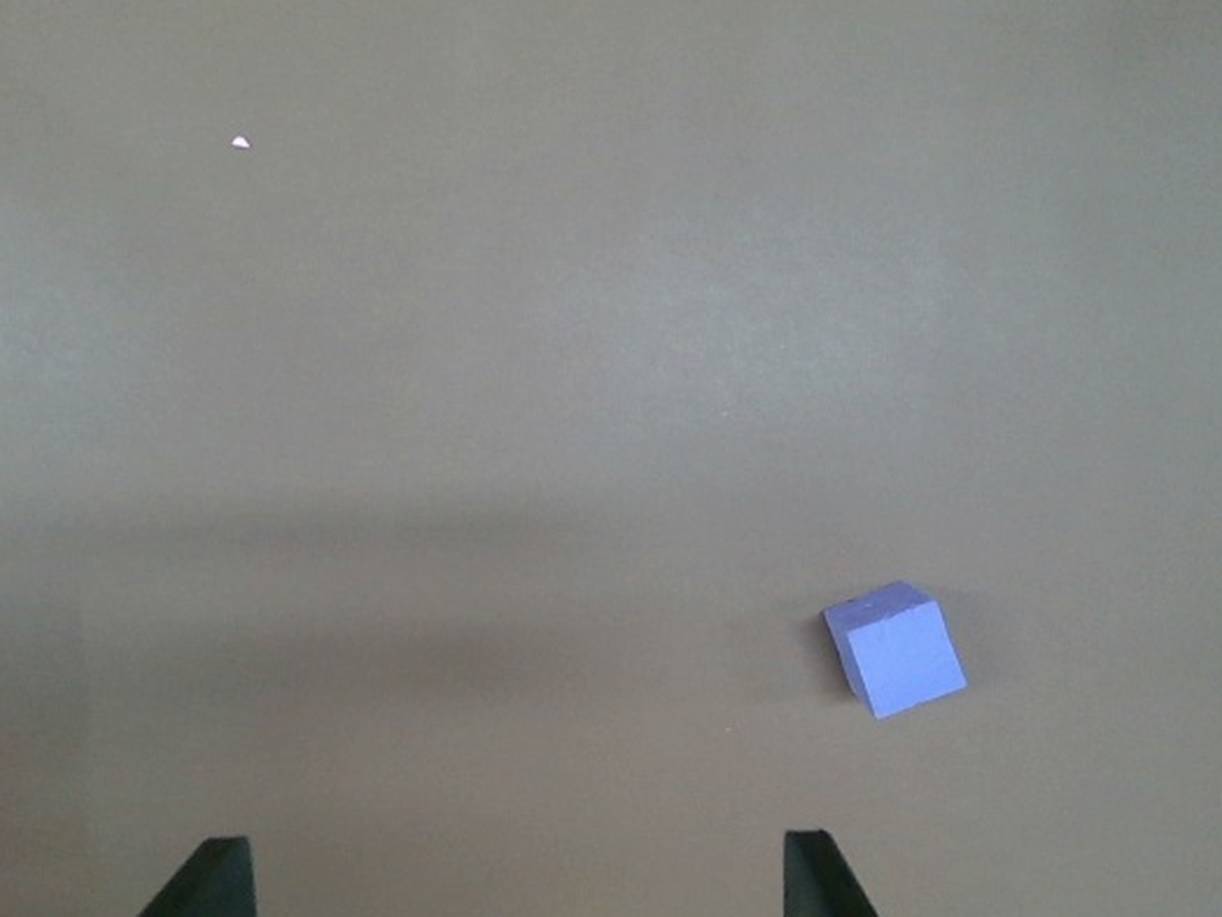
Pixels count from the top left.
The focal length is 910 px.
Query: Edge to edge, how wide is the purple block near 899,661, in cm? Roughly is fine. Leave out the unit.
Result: 6
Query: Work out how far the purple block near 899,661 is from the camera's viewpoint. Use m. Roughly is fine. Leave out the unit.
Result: 0.55
